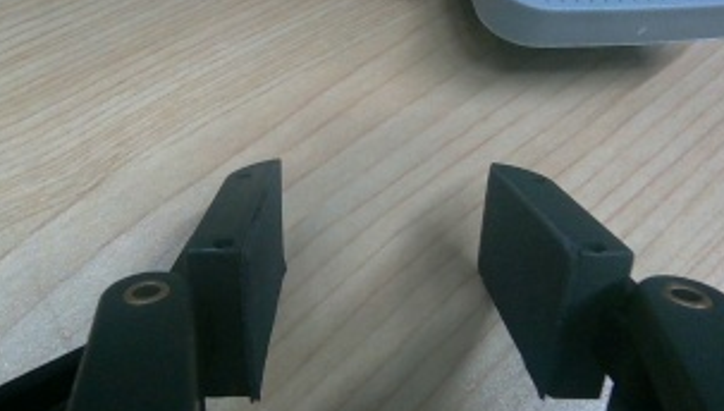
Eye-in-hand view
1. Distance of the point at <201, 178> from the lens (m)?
0.118 m
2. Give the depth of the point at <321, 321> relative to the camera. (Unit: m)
0.106 m
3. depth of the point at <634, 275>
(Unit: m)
0.115 m
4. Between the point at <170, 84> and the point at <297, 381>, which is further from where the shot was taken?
the point at <170, 84>
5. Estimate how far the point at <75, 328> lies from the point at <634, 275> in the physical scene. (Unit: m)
0.117 m
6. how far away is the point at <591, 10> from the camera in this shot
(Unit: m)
0.108 m
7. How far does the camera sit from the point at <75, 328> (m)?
0.101 m
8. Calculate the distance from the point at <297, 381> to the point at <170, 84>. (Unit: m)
0.079 m
